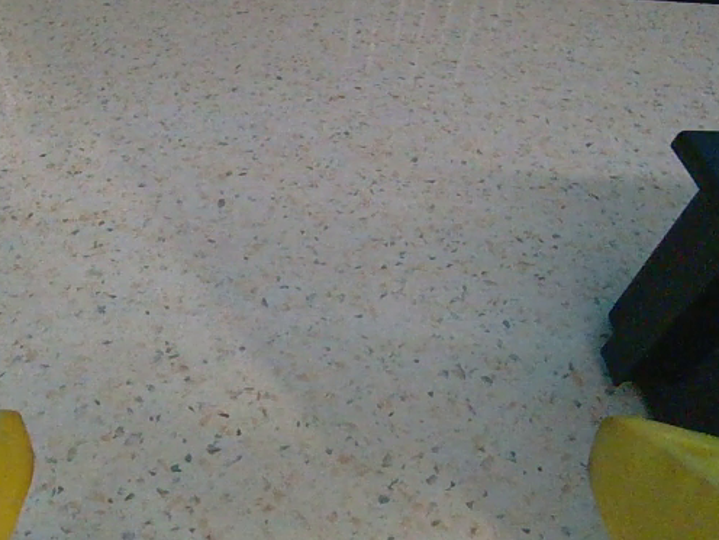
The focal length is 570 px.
Robot, how far are your fingertips from the black bin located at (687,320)? Round it. Don't use digits.
Answer:
Thirteen centimetres.
